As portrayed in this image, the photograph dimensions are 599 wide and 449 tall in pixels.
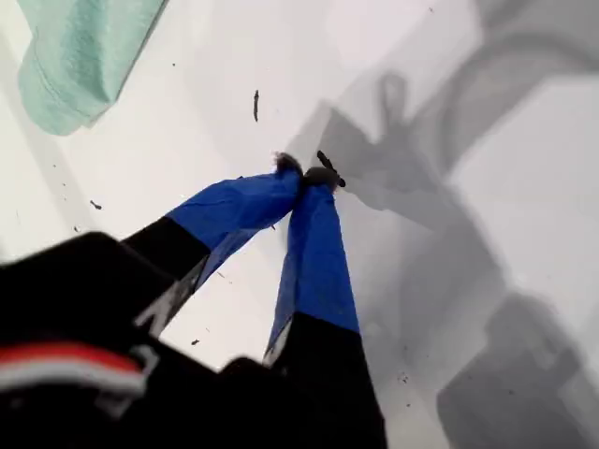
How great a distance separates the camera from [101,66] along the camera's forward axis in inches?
8.66

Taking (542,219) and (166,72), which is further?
(166,72)

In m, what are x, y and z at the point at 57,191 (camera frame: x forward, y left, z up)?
(0.294, 0.152, 0.021)

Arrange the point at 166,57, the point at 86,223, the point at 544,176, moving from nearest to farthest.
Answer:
the point at 544,176, the point at 166,57, the point at 86,223

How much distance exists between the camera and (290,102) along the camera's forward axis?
16.2cm

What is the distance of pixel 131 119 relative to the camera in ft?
0.735

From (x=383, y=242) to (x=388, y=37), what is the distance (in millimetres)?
64

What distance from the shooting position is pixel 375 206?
0.497ft

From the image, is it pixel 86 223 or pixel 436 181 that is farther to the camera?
pixel 86 223

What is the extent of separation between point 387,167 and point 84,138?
0.187 metres

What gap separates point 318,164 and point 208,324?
0.366ft

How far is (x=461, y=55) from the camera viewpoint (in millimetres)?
124

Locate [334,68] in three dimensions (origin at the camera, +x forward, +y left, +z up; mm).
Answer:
(148, -12, 50)

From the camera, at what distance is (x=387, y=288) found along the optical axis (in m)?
0.157

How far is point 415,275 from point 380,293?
0.016 m

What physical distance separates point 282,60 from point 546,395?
0.134 metres

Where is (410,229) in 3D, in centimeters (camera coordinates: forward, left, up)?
(14.6, -3.6, -0.2)

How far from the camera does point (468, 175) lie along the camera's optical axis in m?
0.131

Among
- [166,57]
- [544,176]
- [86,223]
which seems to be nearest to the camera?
[544,176]

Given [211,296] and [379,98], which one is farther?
[211,296]

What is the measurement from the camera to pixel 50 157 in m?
0.288

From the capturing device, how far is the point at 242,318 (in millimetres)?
212

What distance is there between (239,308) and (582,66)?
0.158 meters
